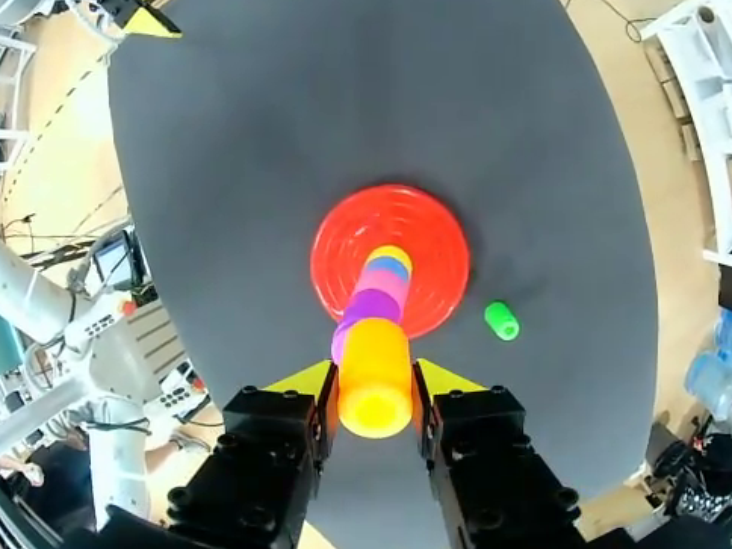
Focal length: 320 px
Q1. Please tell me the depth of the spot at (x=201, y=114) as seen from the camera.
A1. The depth is 13.1 in.

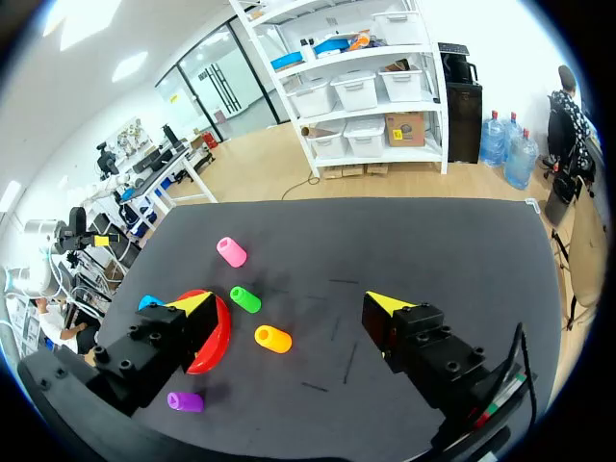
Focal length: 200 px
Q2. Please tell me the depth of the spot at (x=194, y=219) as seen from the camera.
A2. The depth is 23.8 in.

